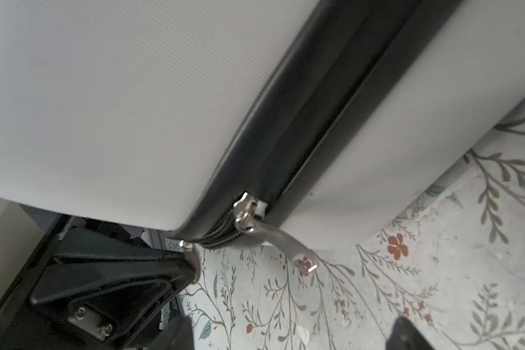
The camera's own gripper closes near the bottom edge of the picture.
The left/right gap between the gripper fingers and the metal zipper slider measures 13 mm left.
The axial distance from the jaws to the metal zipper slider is 38 mm.
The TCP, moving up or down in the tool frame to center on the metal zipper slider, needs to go 15 mm up.
